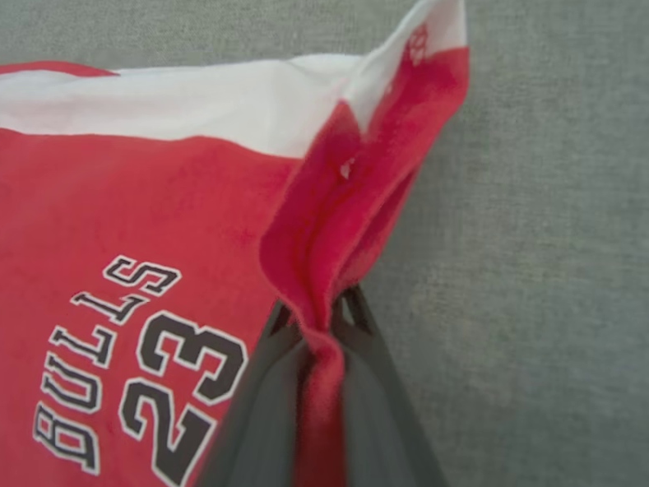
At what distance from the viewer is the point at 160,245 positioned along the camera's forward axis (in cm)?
12.2

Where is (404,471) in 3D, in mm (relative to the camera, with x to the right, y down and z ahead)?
(11, 32, 57)

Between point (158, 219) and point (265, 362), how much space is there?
0.07m

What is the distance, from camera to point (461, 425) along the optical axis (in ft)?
0.37

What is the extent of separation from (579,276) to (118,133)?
15.7cm

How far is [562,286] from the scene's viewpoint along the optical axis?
111 millimetres

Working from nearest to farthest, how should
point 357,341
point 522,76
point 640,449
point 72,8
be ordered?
point 357,341
point 640,449
point 522,76
point 72,8

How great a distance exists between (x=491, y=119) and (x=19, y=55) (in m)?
0.23

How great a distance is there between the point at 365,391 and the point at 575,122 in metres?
0.10

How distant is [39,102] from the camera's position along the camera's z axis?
0.16 m

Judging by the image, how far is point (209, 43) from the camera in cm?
16.1

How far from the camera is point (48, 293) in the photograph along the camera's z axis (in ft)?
0.41

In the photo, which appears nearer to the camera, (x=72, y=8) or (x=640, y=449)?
(x=640, y=449)

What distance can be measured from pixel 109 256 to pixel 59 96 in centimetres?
7.8

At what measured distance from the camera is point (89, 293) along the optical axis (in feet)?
0.40

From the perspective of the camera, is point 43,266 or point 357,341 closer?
point 357,341

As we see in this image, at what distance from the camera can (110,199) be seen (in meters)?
0.13

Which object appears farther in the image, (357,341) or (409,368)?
(409,368)

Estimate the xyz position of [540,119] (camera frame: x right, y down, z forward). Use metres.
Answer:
(0.063, -0.036, 0.119)

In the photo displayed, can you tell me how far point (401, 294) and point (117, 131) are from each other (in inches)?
4.65

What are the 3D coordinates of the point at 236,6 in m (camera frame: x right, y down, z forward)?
(-0.035, -0.095, 0.160)

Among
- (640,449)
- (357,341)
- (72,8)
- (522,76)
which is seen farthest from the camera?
(72,8)

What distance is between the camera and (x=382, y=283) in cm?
12.5
